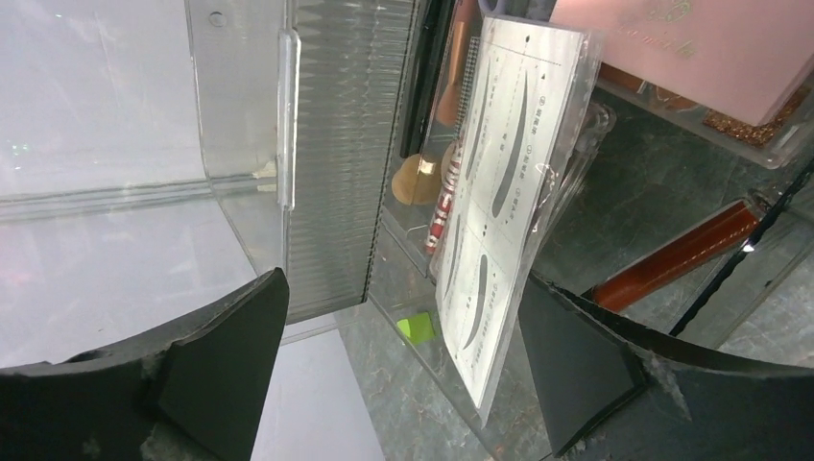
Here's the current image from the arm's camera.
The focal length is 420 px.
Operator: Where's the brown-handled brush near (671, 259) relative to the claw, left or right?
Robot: right
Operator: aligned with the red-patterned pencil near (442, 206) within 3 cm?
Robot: no
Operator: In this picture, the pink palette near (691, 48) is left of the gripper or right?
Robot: right
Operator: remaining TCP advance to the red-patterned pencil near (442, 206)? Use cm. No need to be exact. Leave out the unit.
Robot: 8
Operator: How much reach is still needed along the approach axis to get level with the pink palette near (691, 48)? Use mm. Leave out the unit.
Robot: 29
